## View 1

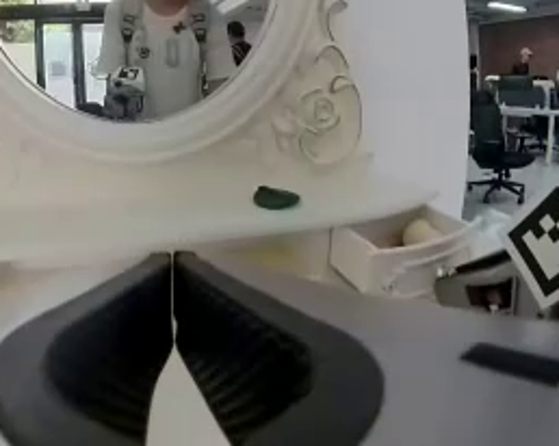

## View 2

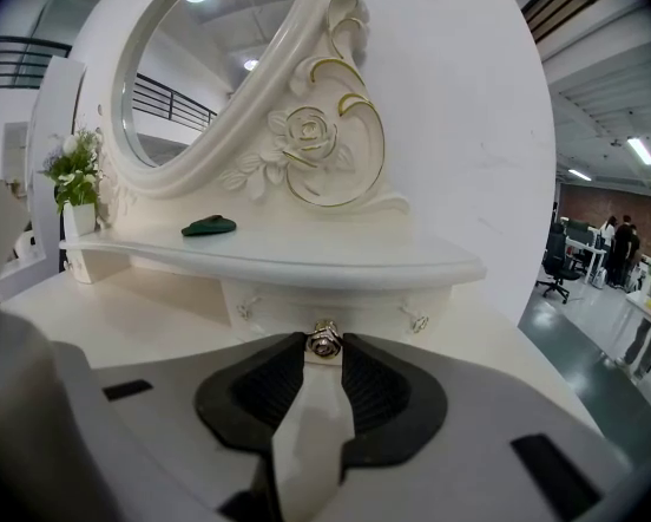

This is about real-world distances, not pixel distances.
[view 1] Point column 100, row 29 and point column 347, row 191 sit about 15.7 inches from each other.
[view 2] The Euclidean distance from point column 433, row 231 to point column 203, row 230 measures 10.7 inches.
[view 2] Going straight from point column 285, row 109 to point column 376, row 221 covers 6.8 inches.
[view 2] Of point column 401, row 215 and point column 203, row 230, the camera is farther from point column 401, row 215.
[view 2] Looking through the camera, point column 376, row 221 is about 8.1 inches away.
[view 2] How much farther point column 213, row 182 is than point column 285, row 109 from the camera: 1.8 inches.
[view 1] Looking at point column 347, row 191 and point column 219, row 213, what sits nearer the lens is point column 219, row 213.
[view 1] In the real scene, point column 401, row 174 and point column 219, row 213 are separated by 15.2 inches, point to point.
